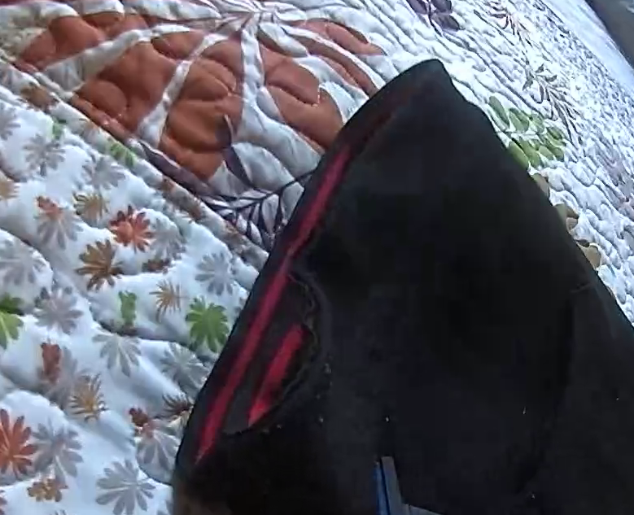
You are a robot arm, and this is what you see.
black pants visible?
Yep

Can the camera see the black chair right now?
Nope

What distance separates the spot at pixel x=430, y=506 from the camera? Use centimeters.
~12.0 cm

